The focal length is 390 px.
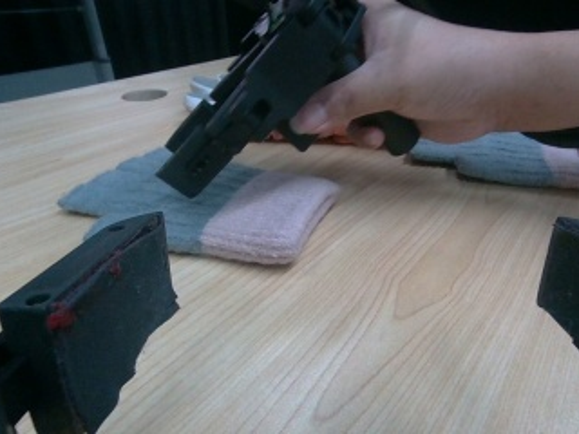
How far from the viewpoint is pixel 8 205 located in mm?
256

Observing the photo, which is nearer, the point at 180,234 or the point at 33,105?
the point at 180,234

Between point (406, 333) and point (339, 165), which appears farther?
point (339, 165)

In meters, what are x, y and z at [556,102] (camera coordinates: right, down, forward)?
(0.141, -0.061, 0.196)

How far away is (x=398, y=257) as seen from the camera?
8.10 inches

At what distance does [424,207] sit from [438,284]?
0.238ft

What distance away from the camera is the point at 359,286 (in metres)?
0.188

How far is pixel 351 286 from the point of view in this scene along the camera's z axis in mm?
188

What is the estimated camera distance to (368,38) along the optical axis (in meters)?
0.206

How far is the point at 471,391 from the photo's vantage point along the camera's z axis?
5.52 inches

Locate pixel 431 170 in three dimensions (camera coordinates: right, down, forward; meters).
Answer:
(0.108, -0.035, 0.289)

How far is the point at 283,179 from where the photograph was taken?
0.253 metres

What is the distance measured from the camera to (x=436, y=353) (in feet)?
0.507

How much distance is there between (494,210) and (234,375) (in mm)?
191

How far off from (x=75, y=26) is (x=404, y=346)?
1.613 meters

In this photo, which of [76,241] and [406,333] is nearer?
[406,333]

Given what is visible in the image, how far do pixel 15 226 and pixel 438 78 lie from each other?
9.86 inches

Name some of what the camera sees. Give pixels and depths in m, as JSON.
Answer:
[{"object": "glove", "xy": [243, 212], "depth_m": 0.219}]
